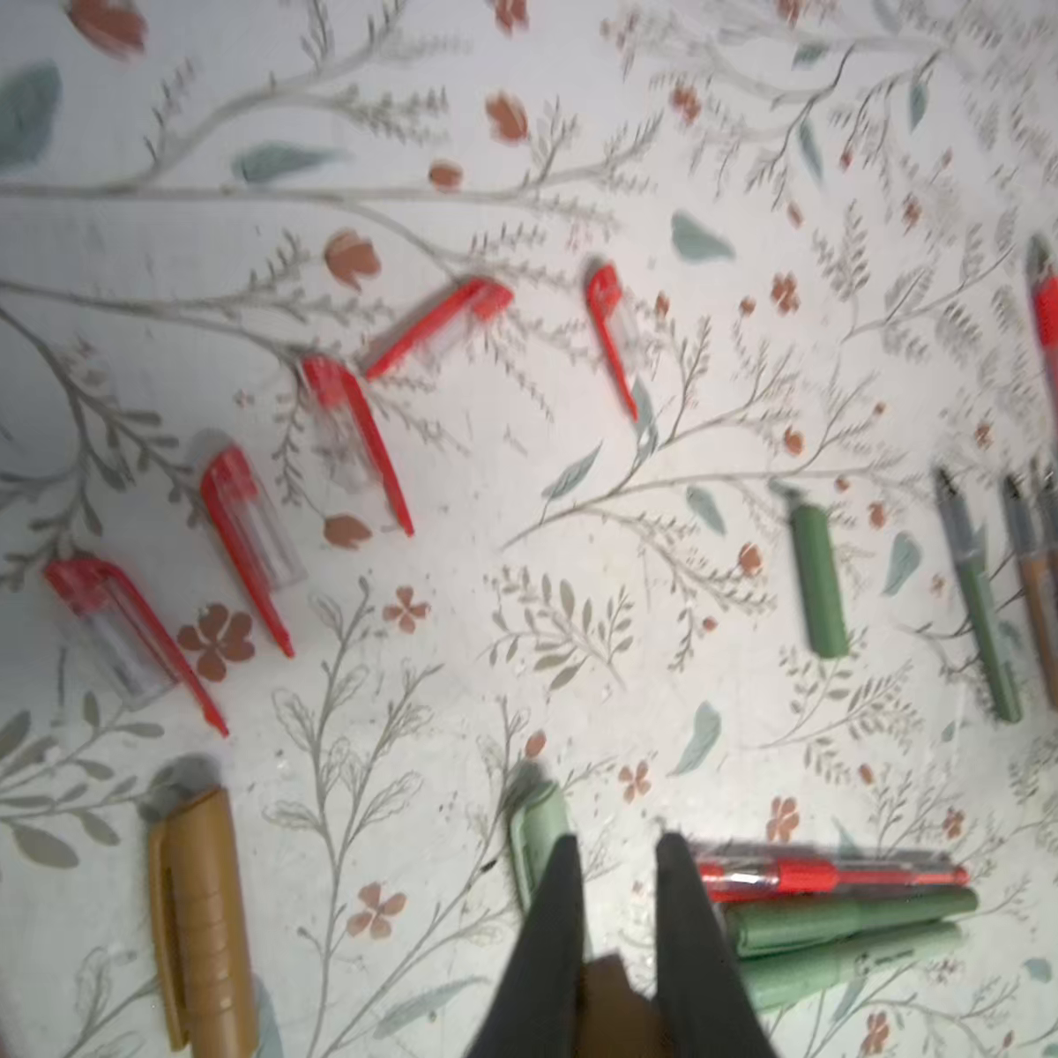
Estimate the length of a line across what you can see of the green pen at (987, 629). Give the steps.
Physical span: about 11.9 cm
Opposite edges: (945, 472), (1012, 722)
Span in the image = sqrt((1012 - 945)^2 + (722 - 472)^2) = 259 px
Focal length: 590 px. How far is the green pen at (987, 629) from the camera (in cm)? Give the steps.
Distance = focal length * physical span / span in the image = 590 * 11.9 / 259 = 27.1 cm
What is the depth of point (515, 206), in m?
0.199
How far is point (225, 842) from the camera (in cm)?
13.8
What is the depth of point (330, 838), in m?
0.156
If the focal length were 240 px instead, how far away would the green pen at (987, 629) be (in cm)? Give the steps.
Distance = focal length * physical span / span in the image = 240 * 11.9 / 259 = 11.0 cm
